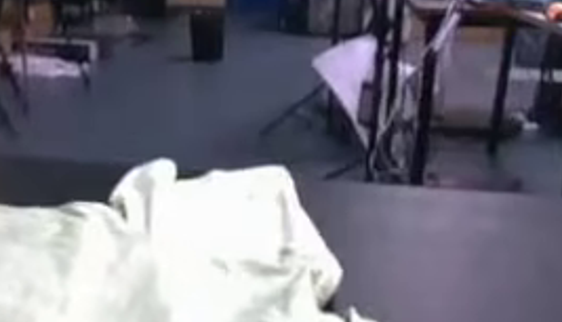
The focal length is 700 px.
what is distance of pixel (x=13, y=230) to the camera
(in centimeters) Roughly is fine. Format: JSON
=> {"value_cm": 46}
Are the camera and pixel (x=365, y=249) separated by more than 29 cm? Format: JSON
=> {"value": true}
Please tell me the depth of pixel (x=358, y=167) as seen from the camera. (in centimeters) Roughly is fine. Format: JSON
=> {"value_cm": 303}
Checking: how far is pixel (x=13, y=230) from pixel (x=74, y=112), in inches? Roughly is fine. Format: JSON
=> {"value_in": 137}
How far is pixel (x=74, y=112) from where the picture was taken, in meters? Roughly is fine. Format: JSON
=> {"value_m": 3.79}
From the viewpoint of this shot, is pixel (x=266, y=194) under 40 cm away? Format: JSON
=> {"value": false}
